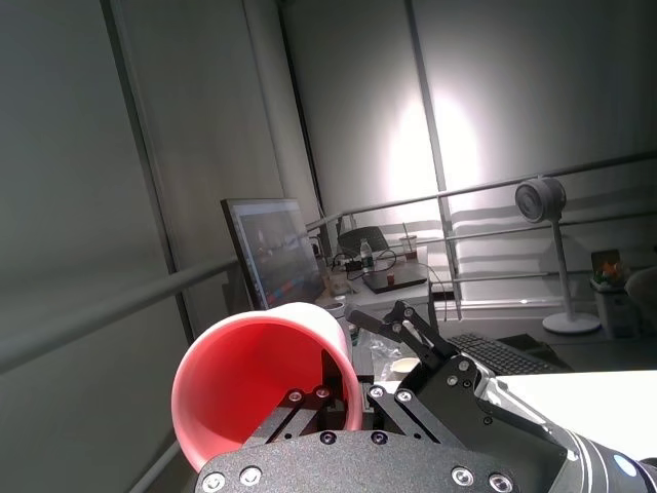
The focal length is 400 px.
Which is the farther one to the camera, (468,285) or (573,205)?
(468,285)

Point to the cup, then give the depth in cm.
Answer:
(269,384), 20.4 cm

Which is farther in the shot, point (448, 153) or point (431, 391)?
point (448, 153)

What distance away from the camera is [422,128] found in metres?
2.957

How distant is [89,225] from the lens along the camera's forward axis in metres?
0.961

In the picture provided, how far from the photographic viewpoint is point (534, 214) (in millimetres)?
2444

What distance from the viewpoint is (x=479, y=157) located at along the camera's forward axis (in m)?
2.865

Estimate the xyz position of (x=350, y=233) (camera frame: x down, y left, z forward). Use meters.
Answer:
(-0.086, -0.179, 2.855)

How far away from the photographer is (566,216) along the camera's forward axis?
2.736 metres

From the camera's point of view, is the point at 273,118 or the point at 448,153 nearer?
the point at 273,118

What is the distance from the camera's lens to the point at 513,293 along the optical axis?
295.4 centimetres

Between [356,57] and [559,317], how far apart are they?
2342mm

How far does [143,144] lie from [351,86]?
2.214 metres

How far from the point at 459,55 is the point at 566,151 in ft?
3.181

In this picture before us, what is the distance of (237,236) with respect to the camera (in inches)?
35.78

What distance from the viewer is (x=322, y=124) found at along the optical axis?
322.0 centimetres

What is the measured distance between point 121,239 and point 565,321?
2.614 metres

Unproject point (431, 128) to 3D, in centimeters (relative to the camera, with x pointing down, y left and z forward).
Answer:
(-85.4, -77.8, 293.3)
